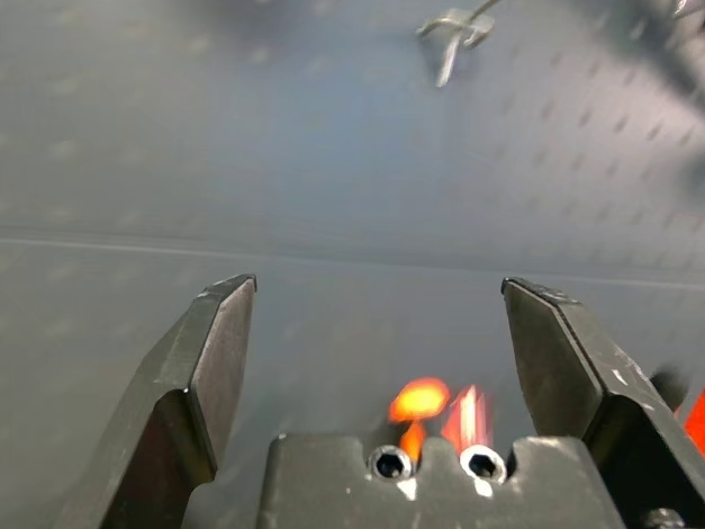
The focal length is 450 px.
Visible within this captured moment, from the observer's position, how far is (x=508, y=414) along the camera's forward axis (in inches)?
10.03

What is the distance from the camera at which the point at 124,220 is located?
7.26 inches

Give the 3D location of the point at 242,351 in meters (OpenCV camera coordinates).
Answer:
(-0.028, 0.022, 0.113)

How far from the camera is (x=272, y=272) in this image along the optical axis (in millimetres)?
204

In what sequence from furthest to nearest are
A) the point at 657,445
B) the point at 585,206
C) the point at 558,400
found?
the point at 585,206 → the point at 558,400 → the point at 657,445

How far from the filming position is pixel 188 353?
0.087m

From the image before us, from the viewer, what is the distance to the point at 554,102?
9.02 inches

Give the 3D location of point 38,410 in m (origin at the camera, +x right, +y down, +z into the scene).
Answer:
(-0.133, 0.062, 0.184)

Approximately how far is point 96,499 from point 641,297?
301mm

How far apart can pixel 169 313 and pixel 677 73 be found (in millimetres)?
296

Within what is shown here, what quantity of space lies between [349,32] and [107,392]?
191mm

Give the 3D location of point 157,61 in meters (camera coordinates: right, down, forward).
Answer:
(-0.080, -0.083, 0.180)

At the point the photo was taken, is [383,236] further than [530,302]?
Yes

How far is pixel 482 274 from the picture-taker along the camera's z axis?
23.6 centimetres

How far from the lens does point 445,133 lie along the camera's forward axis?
217 millimetres

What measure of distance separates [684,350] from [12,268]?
37.6cm

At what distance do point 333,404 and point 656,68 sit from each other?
25.1 centimetres

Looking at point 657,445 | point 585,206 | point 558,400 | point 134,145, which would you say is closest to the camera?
point 657,445

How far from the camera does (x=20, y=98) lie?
16.9cm

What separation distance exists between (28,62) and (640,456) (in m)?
0.225

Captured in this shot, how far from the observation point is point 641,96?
0.797ft

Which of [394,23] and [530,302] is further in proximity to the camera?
[394,23]
